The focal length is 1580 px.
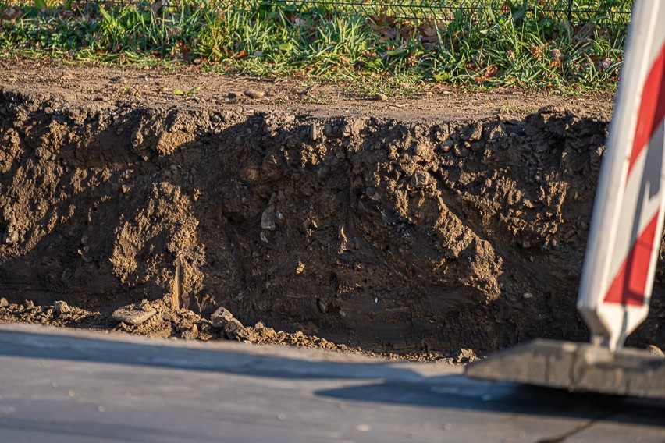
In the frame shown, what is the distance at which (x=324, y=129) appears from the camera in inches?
432

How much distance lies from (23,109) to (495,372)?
775cm

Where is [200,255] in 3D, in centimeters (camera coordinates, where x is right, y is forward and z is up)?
(-97, 1170, -25)

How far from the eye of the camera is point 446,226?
10.5 meters

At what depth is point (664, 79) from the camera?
17.4 feet

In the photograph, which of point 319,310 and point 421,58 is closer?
point 319,310

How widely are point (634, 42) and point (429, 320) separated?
594 cm

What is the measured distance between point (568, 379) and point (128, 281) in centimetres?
698

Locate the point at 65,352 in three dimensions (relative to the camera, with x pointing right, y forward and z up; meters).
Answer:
(-1.15, 6.79, -0.57)

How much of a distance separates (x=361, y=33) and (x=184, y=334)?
6.26 m

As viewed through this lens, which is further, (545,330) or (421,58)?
(421,58)

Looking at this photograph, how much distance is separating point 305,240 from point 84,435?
5935 millimetres

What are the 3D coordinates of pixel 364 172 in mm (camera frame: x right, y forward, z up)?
(220, 10742, 332)

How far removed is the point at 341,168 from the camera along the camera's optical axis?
10992 millimetres

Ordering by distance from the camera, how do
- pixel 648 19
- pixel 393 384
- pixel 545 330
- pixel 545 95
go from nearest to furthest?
pixel 648 19, pixel 393 384, pixel 545 330, pixel 545 95

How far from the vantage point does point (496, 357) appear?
5.35m

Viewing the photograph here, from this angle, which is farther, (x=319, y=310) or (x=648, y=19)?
(x=319, y=310)

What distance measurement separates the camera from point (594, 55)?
13937 mm

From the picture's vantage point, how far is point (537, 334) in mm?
10547

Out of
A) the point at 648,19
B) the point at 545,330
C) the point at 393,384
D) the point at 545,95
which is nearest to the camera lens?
the point at 648,19

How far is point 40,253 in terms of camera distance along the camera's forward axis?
483 inches

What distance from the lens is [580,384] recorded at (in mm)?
5164

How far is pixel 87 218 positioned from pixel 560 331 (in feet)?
12.5
